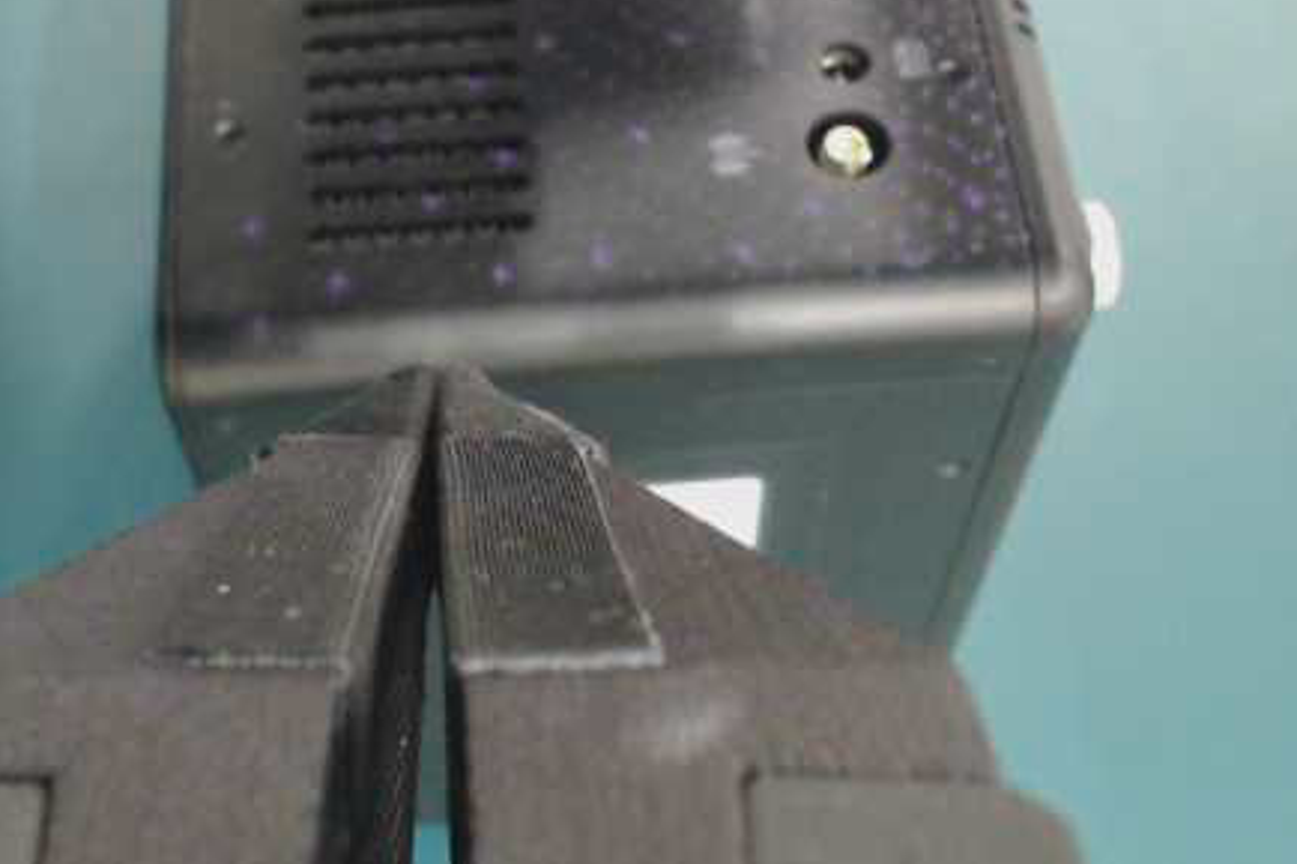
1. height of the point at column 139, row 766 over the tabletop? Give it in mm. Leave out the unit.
330
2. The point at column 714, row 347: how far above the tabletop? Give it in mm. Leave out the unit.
187
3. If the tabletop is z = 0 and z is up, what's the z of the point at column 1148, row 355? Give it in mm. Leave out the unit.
0
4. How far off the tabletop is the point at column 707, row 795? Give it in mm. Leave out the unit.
330
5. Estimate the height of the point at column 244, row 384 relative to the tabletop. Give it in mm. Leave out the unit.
189
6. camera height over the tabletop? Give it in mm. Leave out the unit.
398
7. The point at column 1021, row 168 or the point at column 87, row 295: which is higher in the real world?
point at column 1021, row 168
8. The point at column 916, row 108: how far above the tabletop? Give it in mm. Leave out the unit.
194
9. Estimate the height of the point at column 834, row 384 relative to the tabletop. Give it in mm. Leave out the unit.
178
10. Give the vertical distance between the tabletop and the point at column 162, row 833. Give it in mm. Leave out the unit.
332
